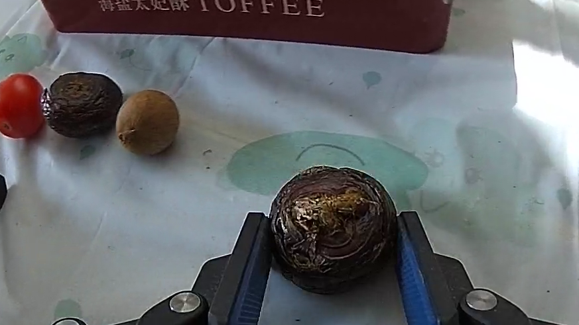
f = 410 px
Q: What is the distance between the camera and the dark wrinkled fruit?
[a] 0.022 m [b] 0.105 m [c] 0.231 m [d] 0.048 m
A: b
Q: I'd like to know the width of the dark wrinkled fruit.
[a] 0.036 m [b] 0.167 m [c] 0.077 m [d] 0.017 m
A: a
